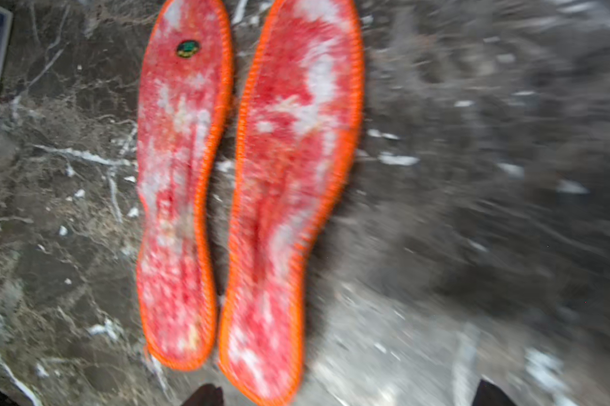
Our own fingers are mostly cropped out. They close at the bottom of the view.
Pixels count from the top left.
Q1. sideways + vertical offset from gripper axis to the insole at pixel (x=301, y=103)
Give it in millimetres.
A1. The gripper should go 27 millimetres to the left and 51 millimetres up.

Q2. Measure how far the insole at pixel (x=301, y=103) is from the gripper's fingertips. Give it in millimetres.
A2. Close to 151 millimetres.

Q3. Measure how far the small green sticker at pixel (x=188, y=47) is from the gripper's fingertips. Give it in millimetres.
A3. Close to 221 millimetres.

